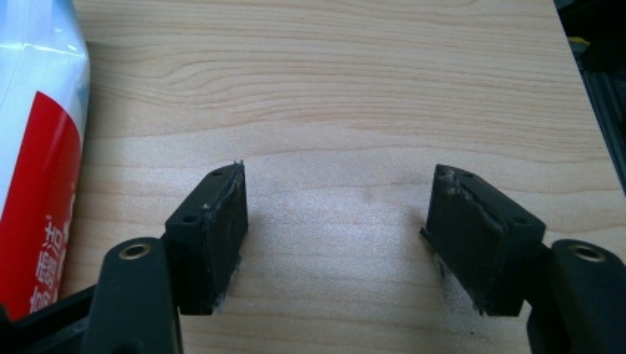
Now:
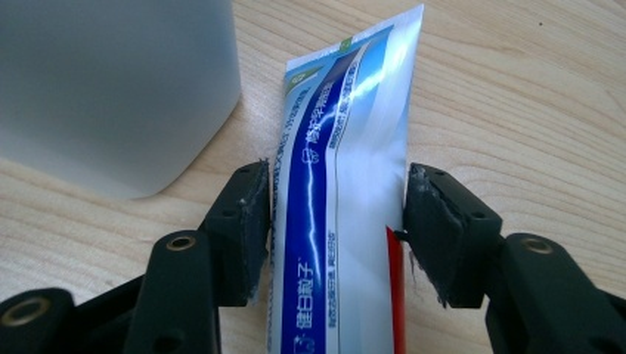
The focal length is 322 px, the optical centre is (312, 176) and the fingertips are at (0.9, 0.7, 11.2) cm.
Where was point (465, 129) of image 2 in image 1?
[194, 39]
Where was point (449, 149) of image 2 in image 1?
[178, 56]
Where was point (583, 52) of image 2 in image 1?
out of view
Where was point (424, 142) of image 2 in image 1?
[151, 57]
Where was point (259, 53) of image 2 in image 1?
out of view
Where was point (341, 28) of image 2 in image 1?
out of view
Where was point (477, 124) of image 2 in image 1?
[206, 33]
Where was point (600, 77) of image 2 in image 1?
out of view
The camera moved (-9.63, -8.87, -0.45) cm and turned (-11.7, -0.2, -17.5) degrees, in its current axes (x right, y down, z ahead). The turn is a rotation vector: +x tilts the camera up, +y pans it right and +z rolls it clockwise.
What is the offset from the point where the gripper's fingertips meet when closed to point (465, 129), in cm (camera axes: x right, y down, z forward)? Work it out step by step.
Same point in image 1: (194, 39)
Lens distortion: small
With the camera's turn undone = (194, 39) rotated by (11.7, 0.2, 17.5) degrees = (243, -81)
Shift in x = 243 - 465 = -222 px
Pixels from centre = 243 - 312 = -69 px
Depth = (focal length * move right - pixels from centre * move ahead) / shift = (322 * (-9.63) - (-69) * (-0.45)) / (-222) = (-3100.86 - 31.05) / (-222) = -3131.91 / (-222) = 14.1 cm
Right of the camera = (x - centre x) * depth / focal length = (465 - 312) * 14.1 / 322 = 6.7 cm
Down from the camera = (y - centre y) * depth / focal length = (129 - 176) * 14.1 / 322 = -2.1 cm
Offset = (right, down, depth) - fingertips = (6.7, -2.1, 14.1) - (0.9, 0.7, 11.2) = (5.8, -2.8, 2.9) cm
Between the fingers? no
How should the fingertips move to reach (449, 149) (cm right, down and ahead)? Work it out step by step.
Same point in image 1: (178, 56)
Lens distortion: small
With the camera's turn undone = (178, 56) rotated by (11.7, 0.2, 17.5) degrees = (221, -66)
Shift in x = 221 - 449 = -228 px
Pixels from centre = 221 - 312 = -91 px
Depth = (focal length * move right - pixels from centre * move ahead) / shift = (322 * (-9.63) - (-91) * (-0.45)) / (-228) = (-3100.86 - 40.95) / (-228) = -3141.81 / (-228) = 13.8 cm
Right of the camera = (x - centre x) * depth / focal length = (449 - 312) * 13.8 / 322 = 5.9 cm
Down from the camera = (y - centre y) * depth / focal length = (149 - 176) * 13.8 / 322 = -1.2 cm
Offset = (right, down, depth) - fingertips = (5.9, -1.2, 13.8) - (0.9, 0.7, 11.2) = (5.0, -1.9, 2.6) cm
Between the fingers? no
